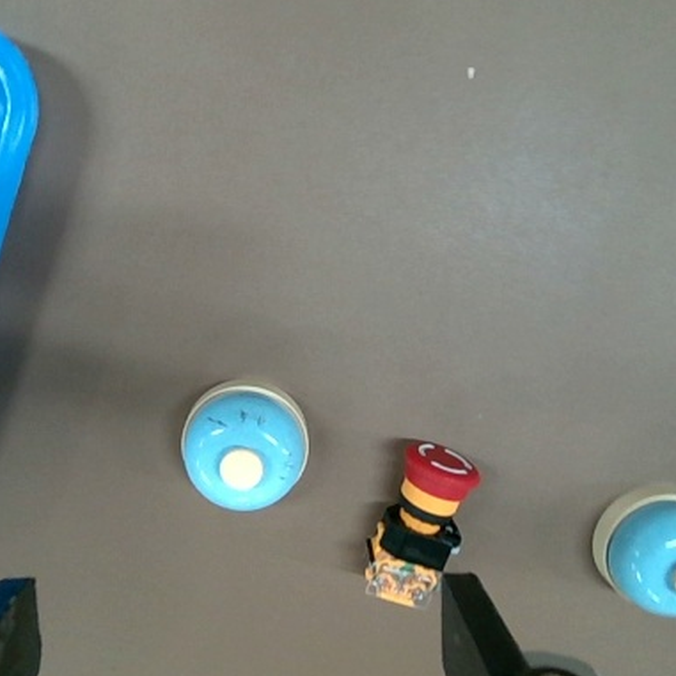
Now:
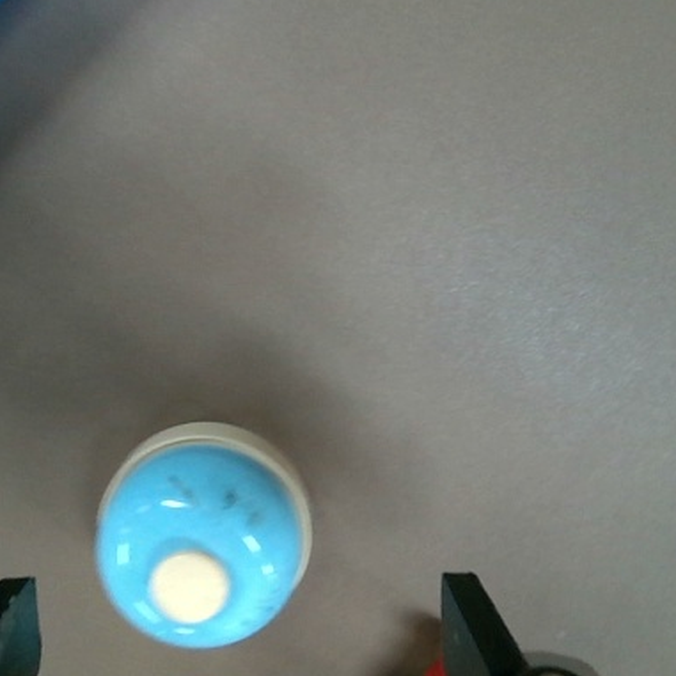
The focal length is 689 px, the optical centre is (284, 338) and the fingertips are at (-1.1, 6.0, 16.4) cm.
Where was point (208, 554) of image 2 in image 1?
[243, 449]
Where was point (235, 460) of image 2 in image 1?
[240, 395]
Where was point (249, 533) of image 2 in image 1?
[260, 429]
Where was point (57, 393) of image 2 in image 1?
[131, 403]
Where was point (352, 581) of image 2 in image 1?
[343, 438]
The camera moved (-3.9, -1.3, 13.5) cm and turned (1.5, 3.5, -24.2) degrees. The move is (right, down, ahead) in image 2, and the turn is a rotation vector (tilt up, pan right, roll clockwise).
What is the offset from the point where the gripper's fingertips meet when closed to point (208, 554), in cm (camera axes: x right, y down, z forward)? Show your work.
Match in image 1: (243, 449)
Lens distortion: small
Corrected for the turn = (243, 449) rotated by (-1.5, -3.5, 24.2) degrees = (155, 432)
Disparity in y = 432 - 554 = -122 px
Pixels from centre = 432 - 338 = 94 px
Depth = (focal length * move down - pixels from centre * move ahead) / disparity = (689 * (-1.3) - 94 * 13.5) / (-122) = (-895.7 - 1269) / (-122) = -2164.7 / (-122) = 17.7 cm
Right of the camera = (x - centre x) * depth / focal length = (208 - 284) * 17.7 / 689 = -2.0 cm
Down from the camera = (y - centre y) * depth / focal length = (554 - 338) * 17.7 / 689 = 5.5 cm
From the fingertips = (right, down, depth) - fingertips = (-2.0, 5.5, 17.7) - (-1.1, 6.0, 16.4) = (-0.9, -0.5, 1.3) cm
Between the fingers? maybe
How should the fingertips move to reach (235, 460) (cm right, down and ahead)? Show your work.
Match in image 1: (240, 395)
Lens distortion: small
Corrected for the turn = (240, 395) rotated by (-1.5, -3.5, 24.2) degrees = (175, 381)
Disparity in y = 381 - 460 = -79 px
Pixels from centre = 381 - 338 = 43 px
Depth = (focal length * move down - pixels from centre * move ahead) / disparity = (689 * (-1.3) - 43 * 13.5) / (-79) = (-895.7 - 580.5) / (-79) = -1476.2 / (-79) = 18.7 cm
Right of the camera = (x - centre x) * depth / focal length = (235 - 284) * 18.7 / 689 = -1.3 cm
Down from the camera = (y - centre y) * depth / focal length = (460 - 338) * 18.7 / 689 = 3.3 cm
From the fingertips = (right, down, depth) - fingertips = (-1.3, 3.3, 18.7) - (-1.1, 6.0, 16.4) = (-0.2, -2.7, 2.3) cm
Between the fingers? no
